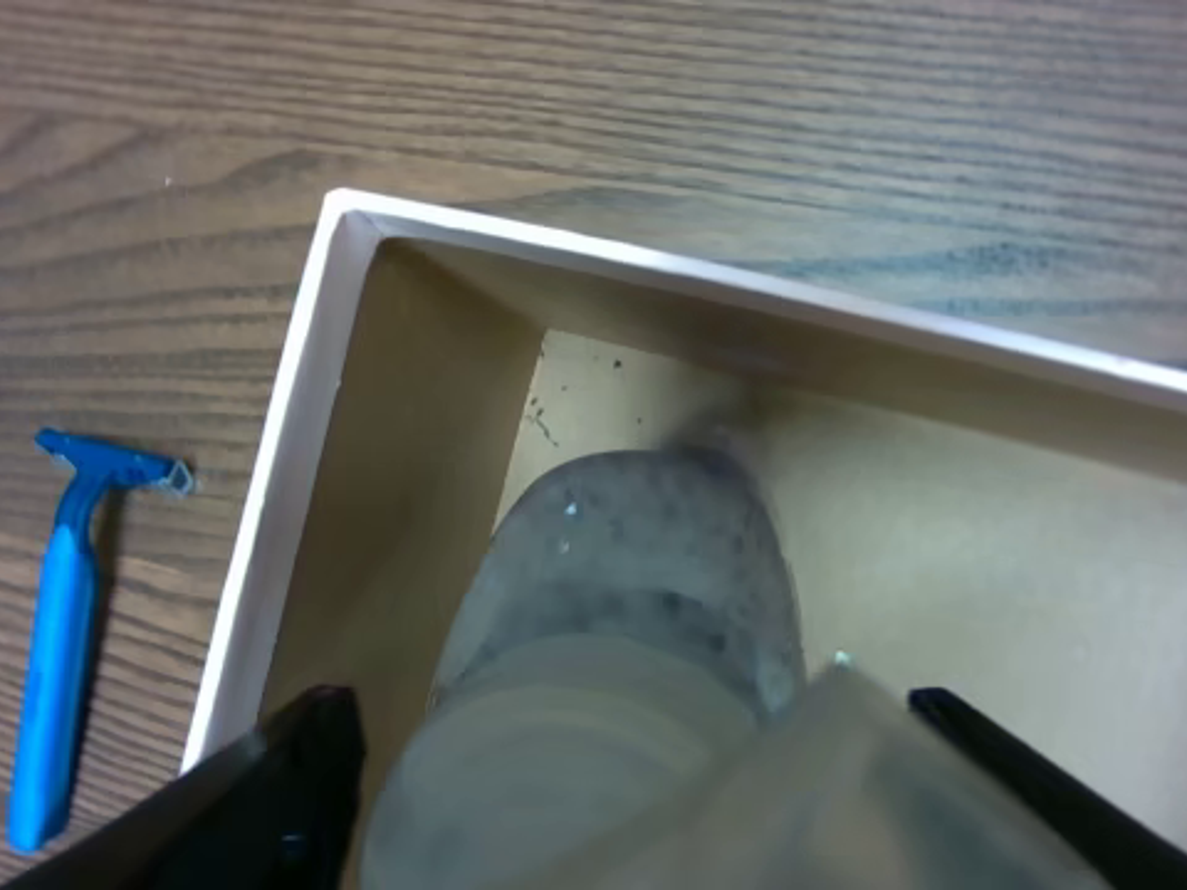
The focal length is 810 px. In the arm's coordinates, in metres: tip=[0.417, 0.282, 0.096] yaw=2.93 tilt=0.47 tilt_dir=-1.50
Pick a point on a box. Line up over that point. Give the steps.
Box: pixel (1094, 530)
Where the gripper would land: (677, 592)
Offset right in the picture ~ 0.096 m
Offset up in the picture ~ 0.016 m
Picture right, in the arm's axes = (cos(yaw), sin(yaw)) = (cos(2.93), sin(2.93)) = (-0.978, 0.210)
Picture up, in the arm's axes = (-sin(yaw), cos(yaw)) = (-0.210, -0.978)
Move = offset right * picture right + offset up * picture up = 0.096 * (-0.978, 0.210) + 0.016 * (-0.210, -0.978) = (-0.097, 0.005) m
Target = tip + move = (0.417, 0.282) + (-0.097, 0.005) = (0.320, 0.287) m
Distance to move = sqrt((-0.097)**2 + 0.005**2) = 0.097 m
Lined up to begin with (within 0.02 m)? 0.097 >= 0.02, so no
